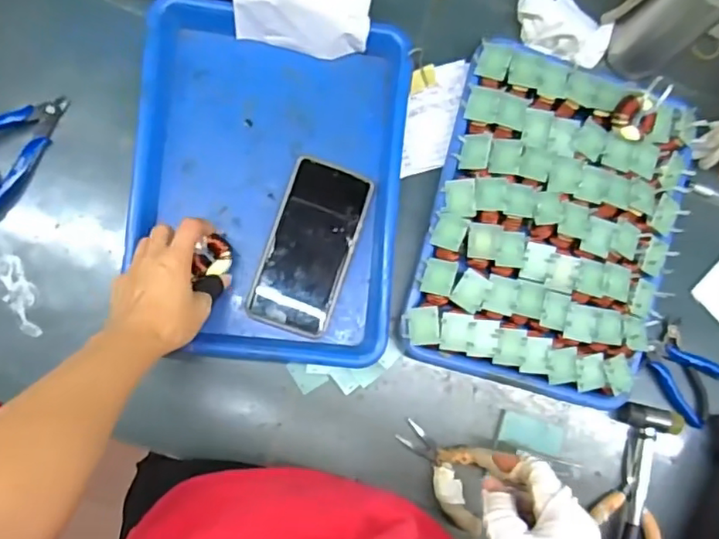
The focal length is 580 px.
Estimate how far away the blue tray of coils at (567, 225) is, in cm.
56.9
